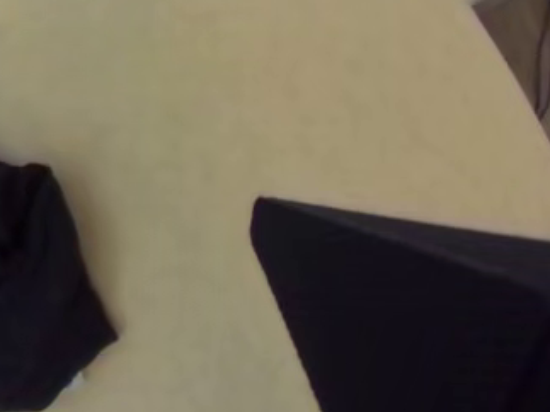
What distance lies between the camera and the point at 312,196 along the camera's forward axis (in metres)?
0.328

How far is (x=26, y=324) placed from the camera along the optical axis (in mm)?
263

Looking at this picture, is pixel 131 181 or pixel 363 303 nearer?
pixel 363 303

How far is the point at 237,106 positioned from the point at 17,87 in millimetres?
131

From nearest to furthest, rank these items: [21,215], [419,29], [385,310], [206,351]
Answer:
[385,310], [21,215], [206,351], [419,29]

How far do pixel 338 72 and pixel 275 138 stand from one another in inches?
2.29

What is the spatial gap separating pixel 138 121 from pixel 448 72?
0.645 feet

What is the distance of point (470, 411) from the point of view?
0.213 feet

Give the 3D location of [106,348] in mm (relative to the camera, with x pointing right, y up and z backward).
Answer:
(-83, -76, -293)

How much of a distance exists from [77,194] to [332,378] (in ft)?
0.814

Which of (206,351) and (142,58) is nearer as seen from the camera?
(206,351)

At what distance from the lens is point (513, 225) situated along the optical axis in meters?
0.342

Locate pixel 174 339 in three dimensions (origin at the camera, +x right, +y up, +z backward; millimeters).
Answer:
(-49, -71, -300)

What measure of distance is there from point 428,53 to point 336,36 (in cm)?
6.3

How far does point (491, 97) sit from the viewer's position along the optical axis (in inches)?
14.15

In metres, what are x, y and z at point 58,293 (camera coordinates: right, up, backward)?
(-0.100, -0.045, -0.267)

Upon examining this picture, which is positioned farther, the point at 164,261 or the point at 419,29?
the point at 419,29

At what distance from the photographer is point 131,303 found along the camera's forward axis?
0.301 metres

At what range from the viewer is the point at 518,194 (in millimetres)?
347

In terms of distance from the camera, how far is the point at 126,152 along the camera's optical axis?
318mm

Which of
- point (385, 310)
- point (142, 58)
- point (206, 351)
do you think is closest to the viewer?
point (385, 310)

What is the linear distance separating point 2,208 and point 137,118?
0.101 metres

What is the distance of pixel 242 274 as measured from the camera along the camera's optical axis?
31.3 cm
